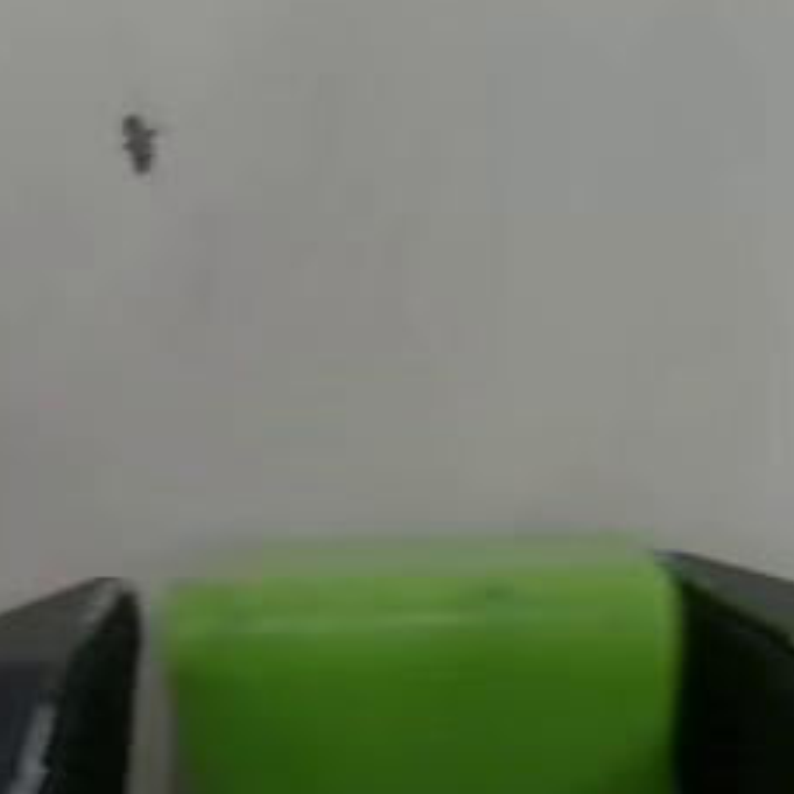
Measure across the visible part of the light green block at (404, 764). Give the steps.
Real size ≈ 3.0 cm
Edge pixels: (183, 764), (673, 764)
Apparent size = 673 - 183 = 490 px
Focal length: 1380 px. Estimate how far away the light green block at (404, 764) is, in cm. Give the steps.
Distance from the camera = focal length * real size / apparent size = 1380 * 3.0 / 490 = 8.4 cm
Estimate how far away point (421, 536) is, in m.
0.108
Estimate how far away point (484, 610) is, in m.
0.082
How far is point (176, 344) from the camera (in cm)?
12.1
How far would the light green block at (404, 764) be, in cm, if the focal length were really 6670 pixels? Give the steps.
Distance from the camera = focal length * real size / apparent size = 6670 * 3.0 / 490 = 40.8 cm
